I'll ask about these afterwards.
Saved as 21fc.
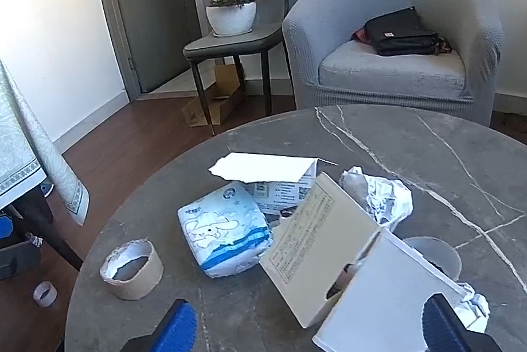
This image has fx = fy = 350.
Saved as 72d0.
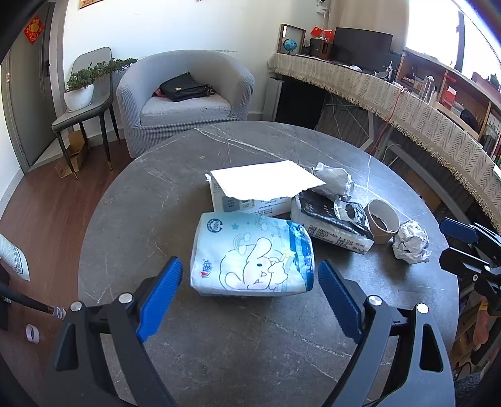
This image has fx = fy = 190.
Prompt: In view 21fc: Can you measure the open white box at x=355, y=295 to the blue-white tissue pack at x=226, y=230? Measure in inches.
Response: distance from the open white box at x=355, y=295 to the blue-white tissue pack at x=226, y=230 is roughly 4.6in

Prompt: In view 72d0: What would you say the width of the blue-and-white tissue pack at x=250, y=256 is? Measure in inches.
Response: The blue-and-white tissue pack at x=250, y=256 is roughly 3.0in across.

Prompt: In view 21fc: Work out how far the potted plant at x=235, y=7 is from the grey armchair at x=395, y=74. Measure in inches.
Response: The vector from the potted plant at x=235, y=7 to the grey armchair at x=395, y=74 has a length of 29.2in.

